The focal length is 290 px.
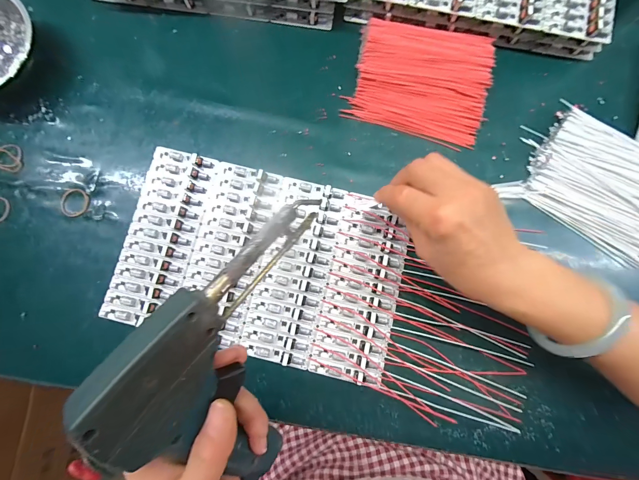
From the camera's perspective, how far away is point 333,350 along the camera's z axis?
11.94 inches

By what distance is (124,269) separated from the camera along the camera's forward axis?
31.5cm

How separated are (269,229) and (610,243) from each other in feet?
1.228

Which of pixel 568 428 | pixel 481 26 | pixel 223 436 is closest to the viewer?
pixel 223 436

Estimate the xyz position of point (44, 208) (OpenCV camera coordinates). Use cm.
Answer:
(-30.5, -3.5, 32.4)

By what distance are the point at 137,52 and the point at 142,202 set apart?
7.17 inches

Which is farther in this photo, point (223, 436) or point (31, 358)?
point (31, 358)

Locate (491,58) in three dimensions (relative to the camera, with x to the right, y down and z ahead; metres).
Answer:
(0.192, -0.202, 0.326)

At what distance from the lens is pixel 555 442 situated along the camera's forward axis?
289 mm

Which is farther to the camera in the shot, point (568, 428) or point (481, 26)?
point (481, 26)

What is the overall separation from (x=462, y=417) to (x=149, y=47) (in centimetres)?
53.5

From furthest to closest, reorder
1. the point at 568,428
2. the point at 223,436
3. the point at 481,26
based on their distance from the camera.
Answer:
the point at 481,26 > the point at 568,428 > the point at 223,436

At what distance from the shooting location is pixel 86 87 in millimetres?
341

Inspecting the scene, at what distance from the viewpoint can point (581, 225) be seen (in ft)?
1.058

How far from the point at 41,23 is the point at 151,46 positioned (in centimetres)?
13.7

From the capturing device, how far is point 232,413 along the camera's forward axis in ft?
0.557

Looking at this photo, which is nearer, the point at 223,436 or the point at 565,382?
the point at 223,436

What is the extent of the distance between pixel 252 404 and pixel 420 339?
183 mm

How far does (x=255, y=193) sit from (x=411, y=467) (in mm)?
346

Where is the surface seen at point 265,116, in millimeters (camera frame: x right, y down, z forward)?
(-62, -143, 339)

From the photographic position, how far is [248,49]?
0.350m

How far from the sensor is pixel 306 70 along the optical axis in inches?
13.60

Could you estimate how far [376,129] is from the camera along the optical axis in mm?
335
